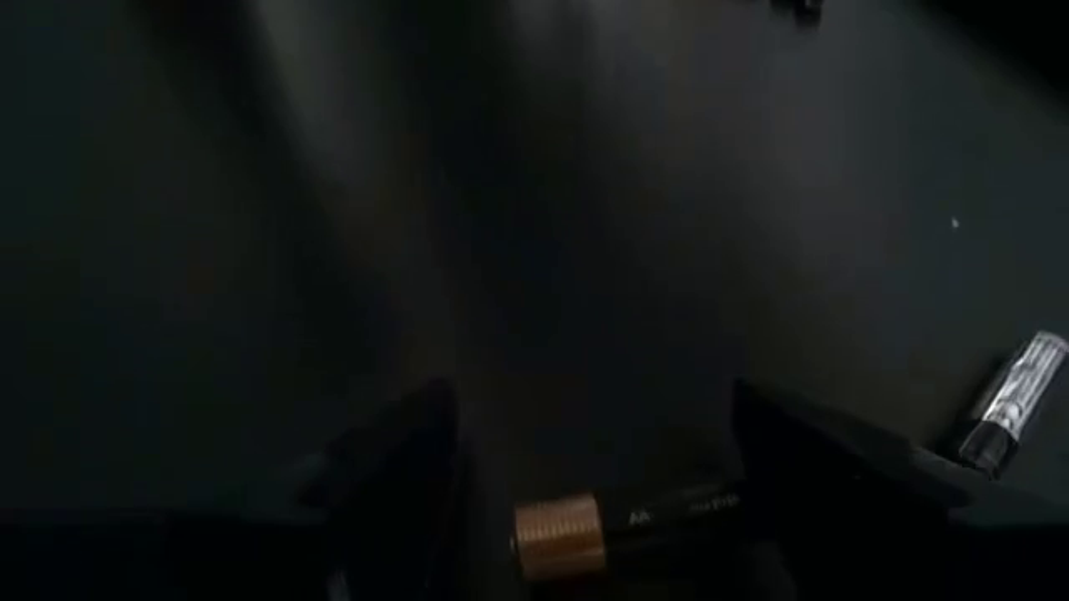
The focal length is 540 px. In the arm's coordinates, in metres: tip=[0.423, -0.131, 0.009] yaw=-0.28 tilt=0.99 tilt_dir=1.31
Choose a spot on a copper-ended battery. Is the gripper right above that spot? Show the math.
Copper-ended battery: at (627, 526)
Spot straight below the gripper: (587, 431)
Error right in the picture ≈ 0.006 m
Error up in the picture ≈ -0.022 m
Picture right, in the arm's axes = (cos(yaw), sin(yaw)) = (cos(-0.28), sin(-0.28)) = (0.961, -0.276)
Picture up, in the arm's axes = (-sin(yaw), cos(yaw)) = (0.276, 0.961)
Move = error right × picture right + error up × picture up = 0.006 × (0.961, -0.276) + (-0.022) × (0.276, 0.961) = (0.000, -0.023) m
Target = tip + move = (0.423, -0.131) + (0.000, -0.023) = (0.423, -0.154) m
Length of the move = √(0.000² + (-0.023)²) = 0.023 m
Lined up (within 0.02 m)? 0.023 ≥ 0.02, so no
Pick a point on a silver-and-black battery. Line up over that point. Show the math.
Silver-and-black battery: at (1009, 401)
Spot straight below the gripper: (587, 431)
Error right in the picture ≈ 0.097 m
Error up in the picture ≈ 0.005 m
Picture right, in the arm's axes = (cos(yaw), sin(yaw)) = (cos(-0.28), sin(-0.28)) = (0.961, -0.276)
Picture up, in the arm's axes = (-sin(yaw), cos(yaw)) = (0.276, 0.961)
Move = error right × picture right + error up × picture up = 0.097 × (0.961, -0.276) + 0.005 × (0.276, 0.961) = (0.095, -0.022) m
Target = tip + move = (0.423, -0.131) + (0.095, -0.022) = (0.518, -0.153) m
Length of the move = √(0.095² + (-0.022)²) = 0.098 m
Already lined up (within 0.02 m)? 0.098 ≥ 0.02, so no
